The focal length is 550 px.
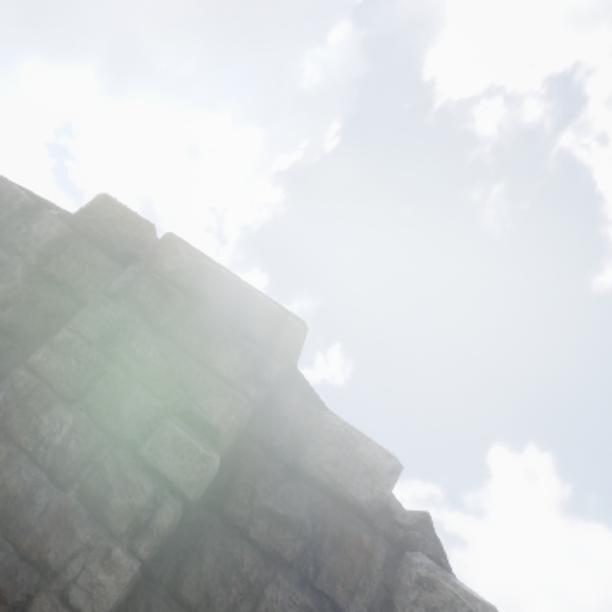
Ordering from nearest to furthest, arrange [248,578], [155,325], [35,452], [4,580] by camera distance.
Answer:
[4,580], [35,452], [248,578], [155,325]

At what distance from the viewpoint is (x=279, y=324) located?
383cm

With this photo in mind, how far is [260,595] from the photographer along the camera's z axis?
3.39 metres

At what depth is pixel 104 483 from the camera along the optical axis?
125 inches

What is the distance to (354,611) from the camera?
135 inches

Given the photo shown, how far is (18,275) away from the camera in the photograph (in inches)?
164

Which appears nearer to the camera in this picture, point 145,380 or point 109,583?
point 109,583

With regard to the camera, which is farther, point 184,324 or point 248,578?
point 184,324

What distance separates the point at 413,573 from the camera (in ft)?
11.6

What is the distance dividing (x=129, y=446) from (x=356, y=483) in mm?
1443

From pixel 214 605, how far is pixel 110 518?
2.56ft

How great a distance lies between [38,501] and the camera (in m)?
3.07

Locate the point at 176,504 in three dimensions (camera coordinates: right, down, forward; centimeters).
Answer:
(-71, 105, 319)

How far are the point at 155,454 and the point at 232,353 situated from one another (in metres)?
0.76

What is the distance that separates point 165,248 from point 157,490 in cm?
165

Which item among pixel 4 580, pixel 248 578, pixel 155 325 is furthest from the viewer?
pixel 155 325

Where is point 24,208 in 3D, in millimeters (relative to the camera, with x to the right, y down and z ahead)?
(-2365, -828, 4486)

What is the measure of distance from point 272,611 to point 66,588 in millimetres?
1124

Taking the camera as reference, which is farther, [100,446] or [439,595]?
[439,595]

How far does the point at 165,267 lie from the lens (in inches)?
154

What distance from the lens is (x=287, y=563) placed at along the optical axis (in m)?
3.50

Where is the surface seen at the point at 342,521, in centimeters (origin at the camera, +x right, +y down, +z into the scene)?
(22, 129, 366)

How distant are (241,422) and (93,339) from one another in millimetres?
1081
